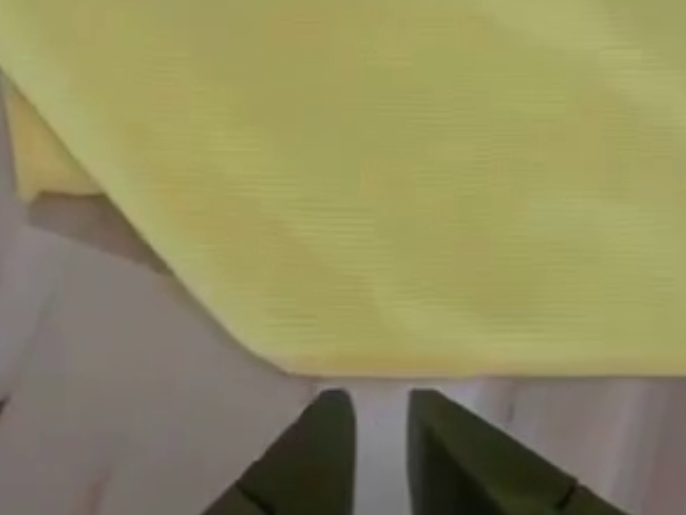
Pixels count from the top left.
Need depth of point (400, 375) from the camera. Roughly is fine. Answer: 8in.
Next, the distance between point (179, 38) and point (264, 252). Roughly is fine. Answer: 3in.
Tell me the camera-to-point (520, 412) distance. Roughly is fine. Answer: 8in.
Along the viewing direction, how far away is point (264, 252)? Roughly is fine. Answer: 8in.
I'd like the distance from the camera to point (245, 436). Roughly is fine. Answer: 8in.
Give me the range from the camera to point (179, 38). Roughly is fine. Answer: 9in.
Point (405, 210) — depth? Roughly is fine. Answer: 9in.
